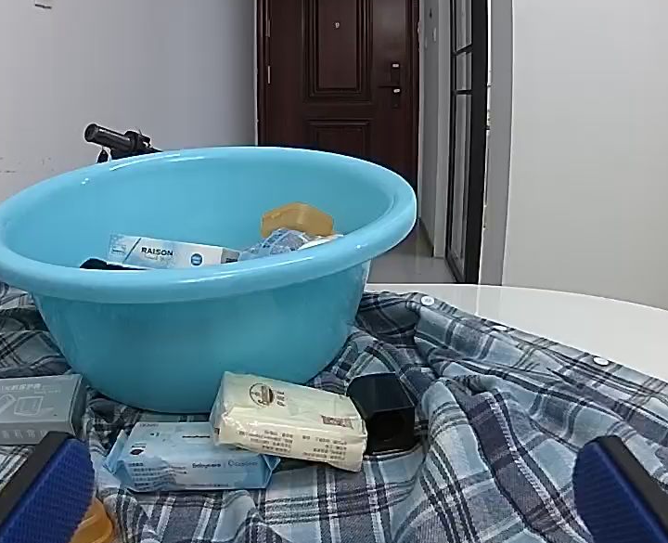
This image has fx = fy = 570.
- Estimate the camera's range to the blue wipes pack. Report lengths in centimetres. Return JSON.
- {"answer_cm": 26.1}
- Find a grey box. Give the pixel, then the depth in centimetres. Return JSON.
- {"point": [29, 410], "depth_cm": 29.8}
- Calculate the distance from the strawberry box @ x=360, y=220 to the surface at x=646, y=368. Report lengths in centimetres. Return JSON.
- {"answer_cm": null}
